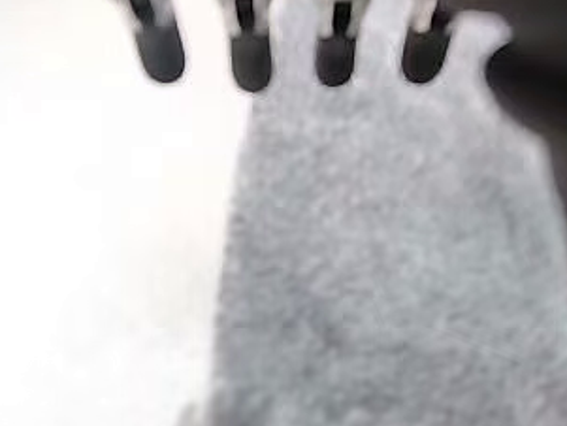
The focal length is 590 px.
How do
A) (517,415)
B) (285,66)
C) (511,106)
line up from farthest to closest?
(285,66)
(517,415)
(511,106)

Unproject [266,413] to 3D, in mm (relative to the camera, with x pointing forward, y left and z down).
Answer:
(557, 16, 190)

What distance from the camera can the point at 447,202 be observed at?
25.21 inches

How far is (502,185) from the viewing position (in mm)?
645

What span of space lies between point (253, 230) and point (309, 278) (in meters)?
0.082

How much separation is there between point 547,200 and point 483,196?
68 mm

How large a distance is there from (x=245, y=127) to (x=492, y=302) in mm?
339

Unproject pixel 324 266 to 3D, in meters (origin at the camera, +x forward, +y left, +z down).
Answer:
(0.618, -0.044, 0.057)

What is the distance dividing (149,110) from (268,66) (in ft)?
1.896

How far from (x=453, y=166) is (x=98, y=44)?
1.561ft

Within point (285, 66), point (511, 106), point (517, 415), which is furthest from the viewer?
point (285, 66)

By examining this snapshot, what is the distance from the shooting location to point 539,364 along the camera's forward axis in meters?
0.563

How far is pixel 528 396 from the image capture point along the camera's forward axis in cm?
55.2

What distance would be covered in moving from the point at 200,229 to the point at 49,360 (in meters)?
0.200

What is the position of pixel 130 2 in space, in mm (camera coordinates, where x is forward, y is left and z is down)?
(123, 32, -44)

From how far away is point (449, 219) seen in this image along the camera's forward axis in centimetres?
63.1

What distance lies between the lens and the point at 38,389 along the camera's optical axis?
1.910 ft

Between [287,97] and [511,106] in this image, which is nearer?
[511,106]

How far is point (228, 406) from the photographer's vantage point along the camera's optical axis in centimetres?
56.2

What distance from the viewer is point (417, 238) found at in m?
0.625

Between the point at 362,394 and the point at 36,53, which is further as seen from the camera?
the point at 36,53

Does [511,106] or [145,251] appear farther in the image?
[145,251]

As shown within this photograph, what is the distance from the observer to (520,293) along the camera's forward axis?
0.593 metres
